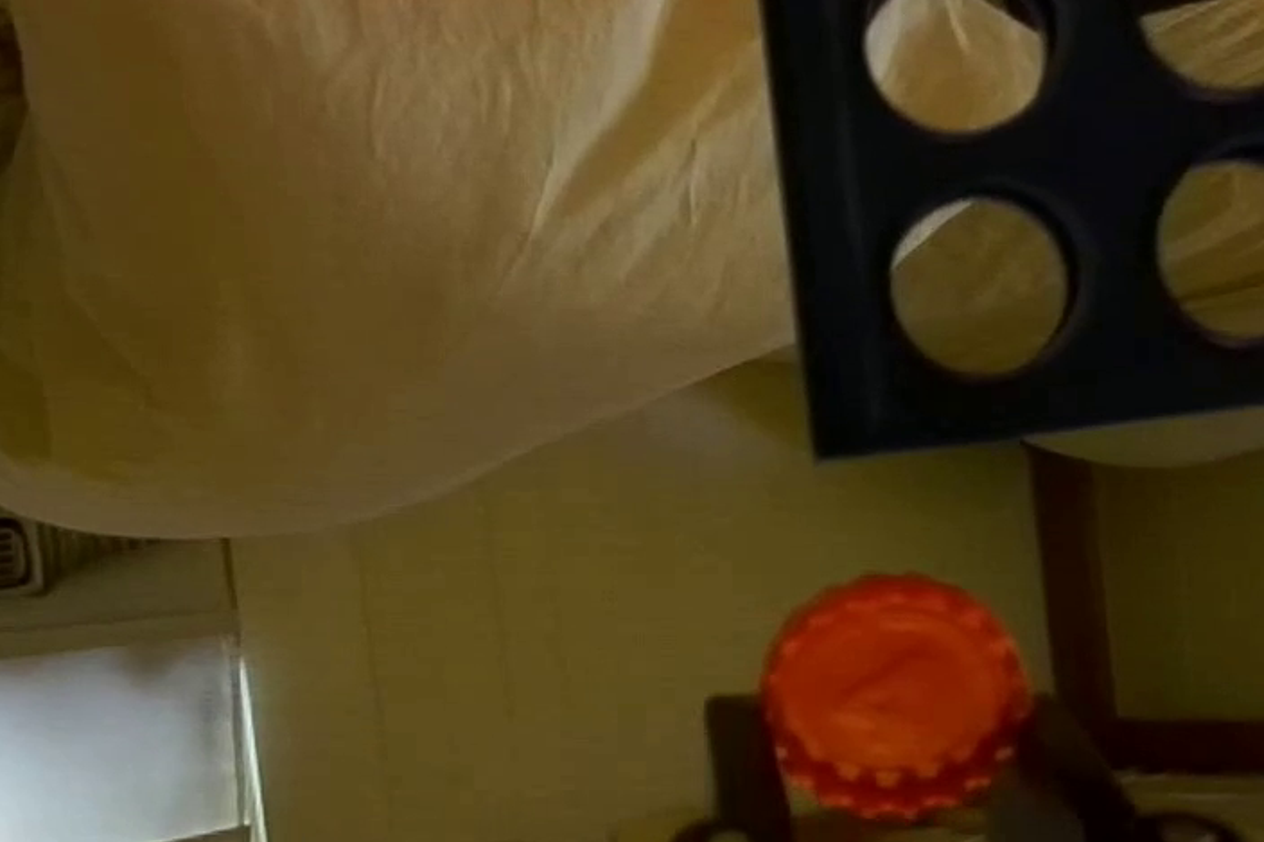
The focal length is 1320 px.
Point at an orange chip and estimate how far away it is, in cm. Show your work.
Location: (896, 693)
Edges: (857, 578), (933, 816)
Span in pixels = sqrt((933 - 857)^2 + (816 - 578)^2) = 250 px
True span: about 3.1 cm
Depth = focal length * true span / span in pixels = 1320 * 3.1 / 250 = 16.4 cm
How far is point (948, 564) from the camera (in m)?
2.035
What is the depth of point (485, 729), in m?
1.508
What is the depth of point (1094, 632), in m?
2.107
